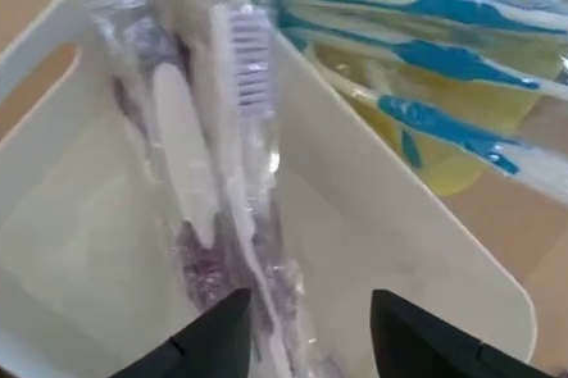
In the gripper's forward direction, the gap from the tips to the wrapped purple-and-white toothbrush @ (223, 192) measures 3.9 centimetres.
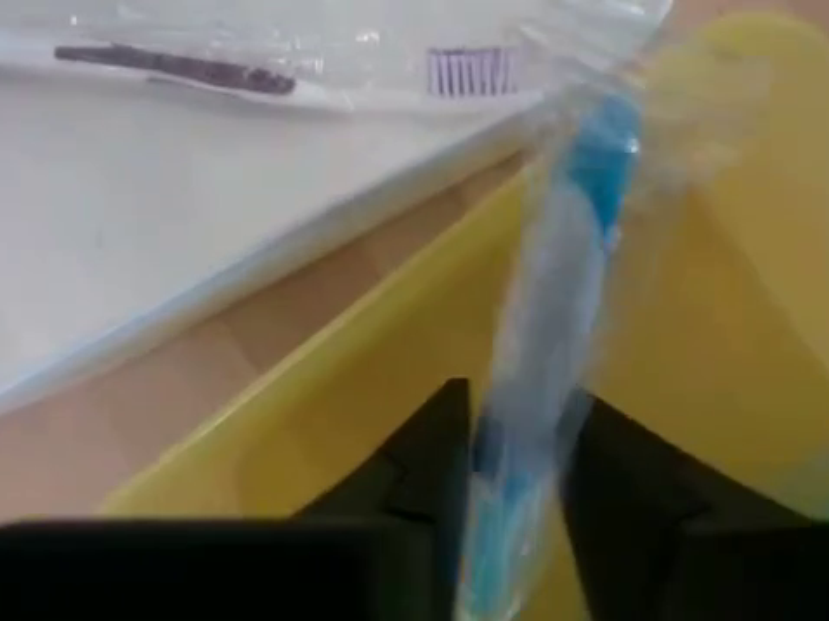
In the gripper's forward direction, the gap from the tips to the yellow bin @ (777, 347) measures 5.5 centimetres.
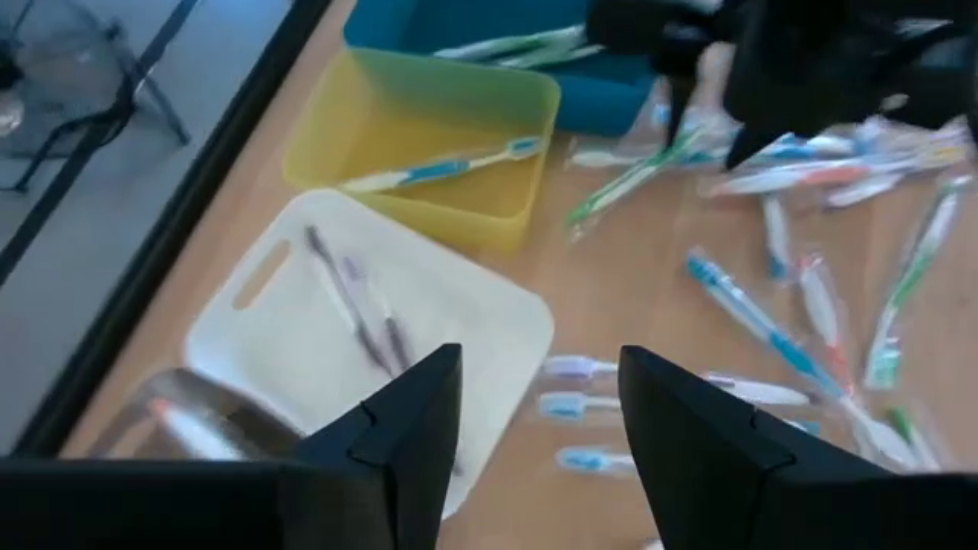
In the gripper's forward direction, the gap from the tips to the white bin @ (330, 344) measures 23.1 centimetres.
